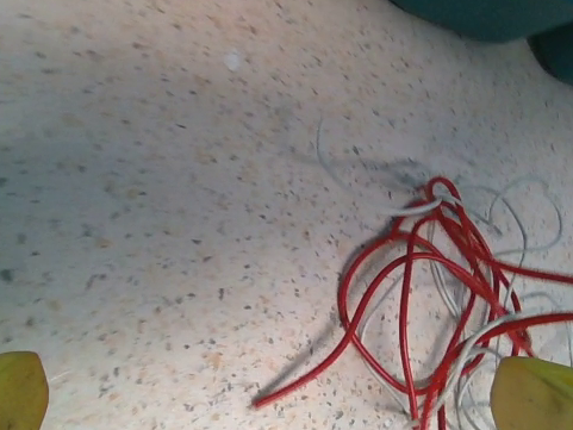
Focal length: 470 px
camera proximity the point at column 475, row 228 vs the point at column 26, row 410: The point at column 26, row 410
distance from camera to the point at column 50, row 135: 5.8 inches
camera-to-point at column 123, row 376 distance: 5.9 inches
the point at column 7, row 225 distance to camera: 5.4 inches
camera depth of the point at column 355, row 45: 9.2 inches
